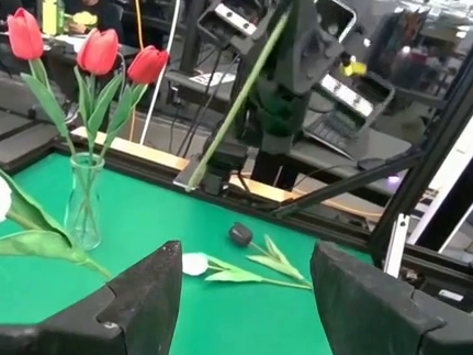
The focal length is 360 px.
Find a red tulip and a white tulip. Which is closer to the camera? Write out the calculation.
Red tulip: pixel (24, 31), depth ≈ 34.7 cm
White tulip: pixel (195, 262), depth ≈ 56.4 cm
Depths: 34.7 < 56.4
Closer: red tulip
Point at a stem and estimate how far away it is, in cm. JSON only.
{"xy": [268, 280], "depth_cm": 58.2}
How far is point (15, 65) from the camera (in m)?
3.311
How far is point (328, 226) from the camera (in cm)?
75.4
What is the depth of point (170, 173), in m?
0.799
